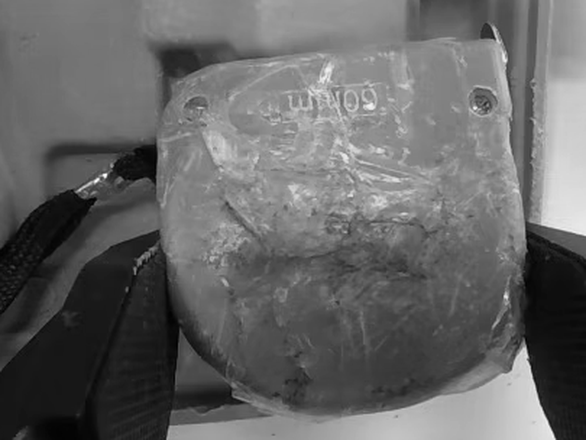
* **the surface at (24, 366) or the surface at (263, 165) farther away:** the surface at (263, 165)
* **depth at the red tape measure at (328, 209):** 85 millimetres
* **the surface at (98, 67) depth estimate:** 101 millimetres
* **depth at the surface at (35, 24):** 98 millimetres
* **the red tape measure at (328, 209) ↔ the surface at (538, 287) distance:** 36 millimetres
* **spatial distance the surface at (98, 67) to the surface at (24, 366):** 57 millimetres
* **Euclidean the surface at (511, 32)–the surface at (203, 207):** 67 millimetres
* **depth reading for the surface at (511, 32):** 105 millimetres
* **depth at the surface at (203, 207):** 87 millimetres
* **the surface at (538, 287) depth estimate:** 90 millimetres
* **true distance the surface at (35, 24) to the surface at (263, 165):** 50 millimetres
